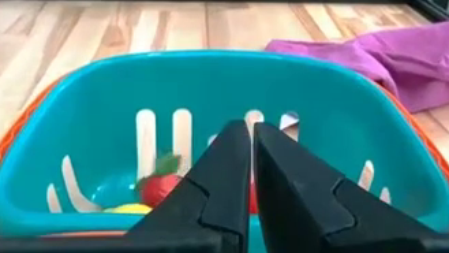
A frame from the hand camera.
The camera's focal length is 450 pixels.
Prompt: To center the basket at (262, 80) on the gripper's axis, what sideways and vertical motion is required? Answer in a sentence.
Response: Go 20 mm to the right and 64 mm down.

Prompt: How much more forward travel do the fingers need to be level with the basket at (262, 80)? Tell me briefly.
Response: 193 mm or so.

